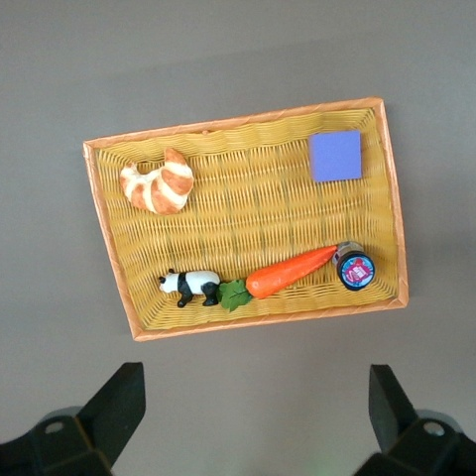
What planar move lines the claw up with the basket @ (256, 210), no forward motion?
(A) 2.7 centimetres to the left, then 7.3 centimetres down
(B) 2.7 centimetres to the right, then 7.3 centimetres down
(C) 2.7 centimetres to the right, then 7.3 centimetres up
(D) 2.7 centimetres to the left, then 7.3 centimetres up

D

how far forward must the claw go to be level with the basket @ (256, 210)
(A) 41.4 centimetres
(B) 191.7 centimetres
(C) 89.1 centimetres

A

